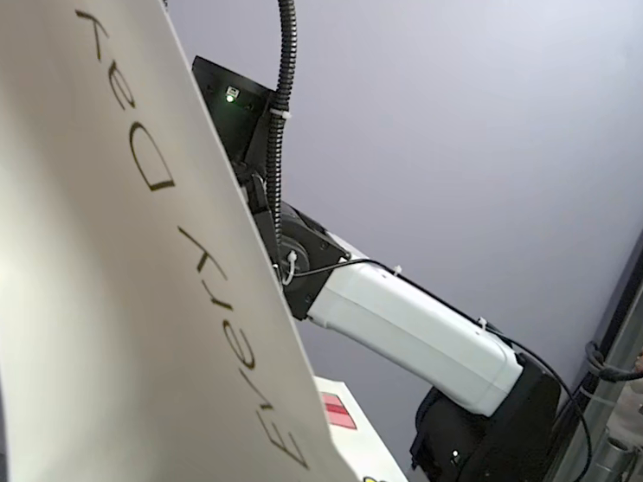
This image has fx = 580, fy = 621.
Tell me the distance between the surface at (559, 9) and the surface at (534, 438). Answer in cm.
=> 50.3
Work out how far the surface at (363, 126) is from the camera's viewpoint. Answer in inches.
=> 30.6
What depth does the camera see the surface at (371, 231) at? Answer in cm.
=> 80.6
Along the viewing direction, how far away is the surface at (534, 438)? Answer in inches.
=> 19.1
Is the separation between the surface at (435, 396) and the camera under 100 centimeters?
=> Yes
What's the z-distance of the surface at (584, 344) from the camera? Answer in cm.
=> 84.2
